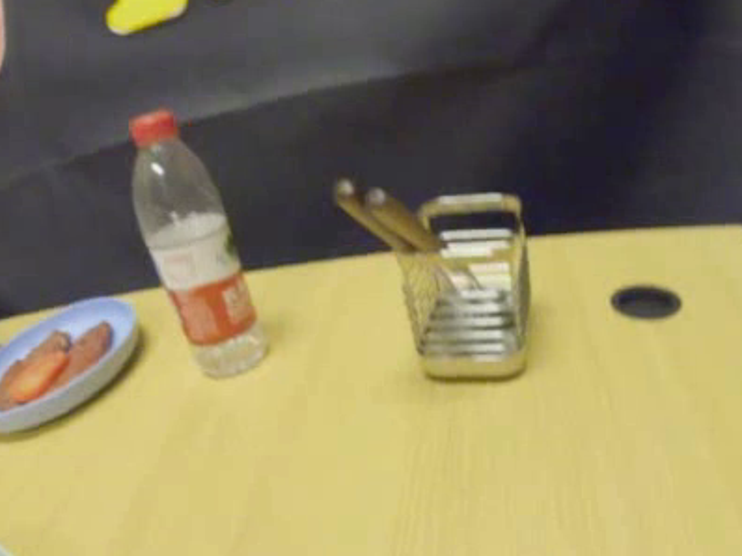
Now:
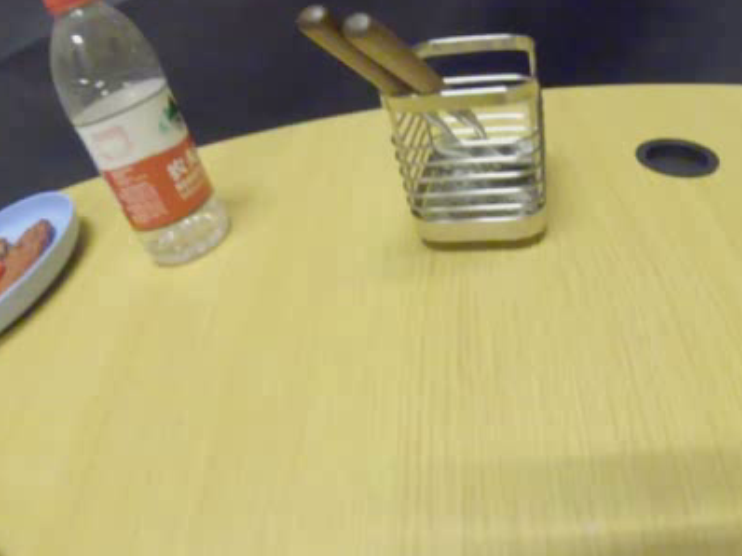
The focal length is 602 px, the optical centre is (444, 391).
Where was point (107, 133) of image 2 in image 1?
[175, 258]
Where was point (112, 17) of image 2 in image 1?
[184, 154]
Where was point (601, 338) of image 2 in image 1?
[558, 457]
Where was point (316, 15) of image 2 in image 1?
[345, 189]
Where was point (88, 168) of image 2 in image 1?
[152, 282]
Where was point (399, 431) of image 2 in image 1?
[391, 522]
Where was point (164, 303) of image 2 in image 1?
[210, 408]
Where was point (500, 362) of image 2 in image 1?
[475, 474]
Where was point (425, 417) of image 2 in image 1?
[412, 512]
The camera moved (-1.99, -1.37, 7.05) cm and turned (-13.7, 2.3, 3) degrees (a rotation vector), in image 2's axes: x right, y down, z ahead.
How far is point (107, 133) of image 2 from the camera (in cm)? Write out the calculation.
Match in image 1: (175, 258)
Lens distortion: too large to triangulate
Depth by eye ≈ 27.0 cm
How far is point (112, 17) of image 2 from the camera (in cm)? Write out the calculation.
Match in image 1: (184, 154)
Lens distortion: too large to triangulate
Depth by eye ≈ 22.3 cm
